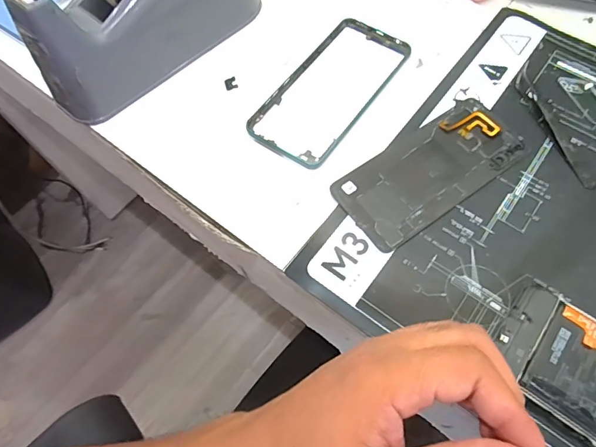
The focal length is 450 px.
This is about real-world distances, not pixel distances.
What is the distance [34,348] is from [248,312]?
1.717 ft

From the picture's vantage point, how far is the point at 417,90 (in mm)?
378

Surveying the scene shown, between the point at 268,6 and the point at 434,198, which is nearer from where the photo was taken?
the point at 434,198

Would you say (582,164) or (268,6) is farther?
(268,6)

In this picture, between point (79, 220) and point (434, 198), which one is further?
point (79, 220)

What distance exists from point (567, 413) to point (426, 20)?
348 mm

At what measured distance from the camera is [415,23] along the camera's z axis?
415mm

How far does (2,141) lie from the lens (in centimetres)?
138.6

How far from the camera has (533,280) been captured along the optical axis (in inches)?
11.62

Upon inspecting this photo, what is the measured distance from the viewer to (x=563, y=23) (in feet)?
1.331

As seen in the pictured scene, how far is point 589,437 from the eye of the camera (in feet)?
0.810

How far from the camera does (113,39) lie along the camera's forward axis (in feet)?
1.151

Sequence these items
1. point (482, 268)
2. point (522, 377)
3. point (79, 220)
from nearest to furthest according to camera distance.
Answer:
point (522, 377)
point (482, 268)
point (79, 220)

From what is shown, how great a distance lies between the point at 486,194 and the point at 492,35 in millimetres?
173

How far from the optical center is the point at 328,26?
41.3 centimetres

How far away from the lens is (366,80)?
0.387m

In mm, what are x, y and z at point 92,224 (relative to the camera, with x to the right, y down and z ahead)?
(-568, 0, 1278)

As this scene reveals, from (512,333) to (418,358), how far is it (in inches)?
4.72

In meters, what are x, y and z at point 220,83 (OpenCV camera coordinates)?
(-0.067, -0.123, 0.395)

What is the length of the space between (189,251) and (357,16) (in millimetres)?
882

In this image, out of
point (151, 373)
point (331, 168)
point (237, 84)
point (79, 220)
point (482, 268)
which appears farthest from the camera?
point (79, 220)

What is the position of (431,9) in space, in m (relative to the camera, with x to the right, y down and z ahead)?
(0.131, -0.210, 0.425)

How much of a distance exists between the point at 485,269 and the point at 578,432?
108mm
